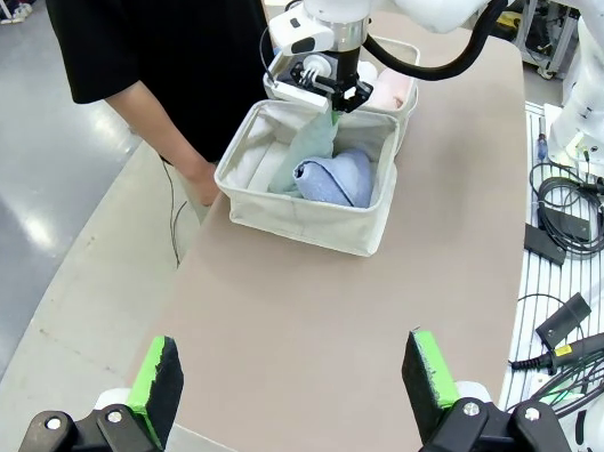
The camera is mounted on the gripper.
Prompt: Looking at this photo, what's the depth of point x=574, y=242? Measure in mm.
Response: 840

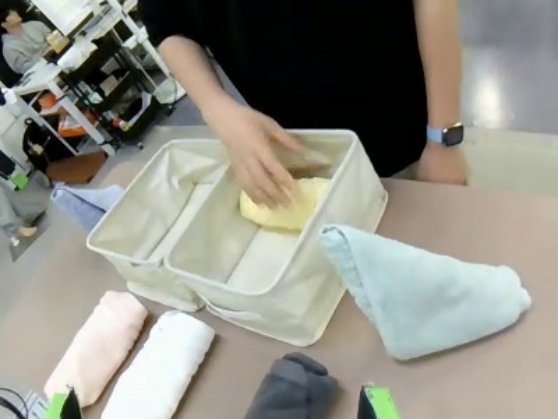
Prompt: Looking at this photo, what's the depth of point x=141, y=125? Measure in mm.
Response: 3362

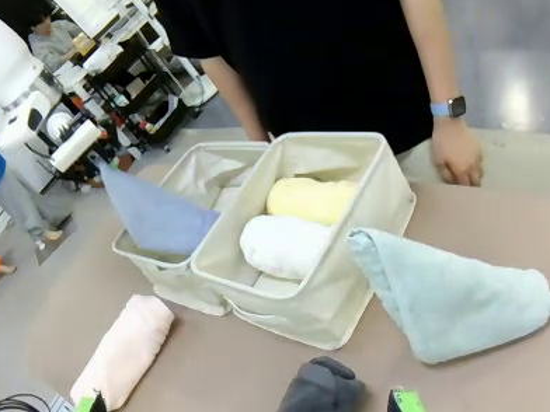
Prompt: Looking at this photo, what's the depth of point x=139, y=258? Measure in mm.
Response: 818

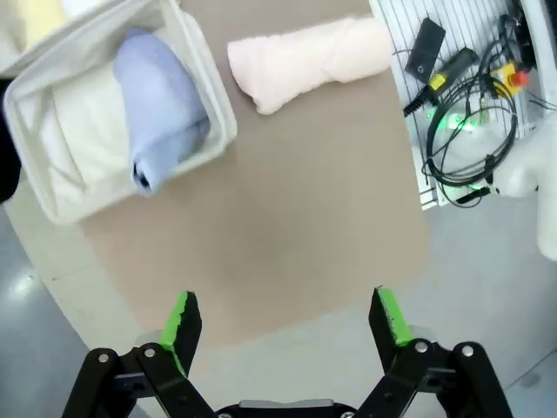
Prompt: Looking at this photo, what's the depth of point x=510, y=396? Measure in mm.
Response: 2364

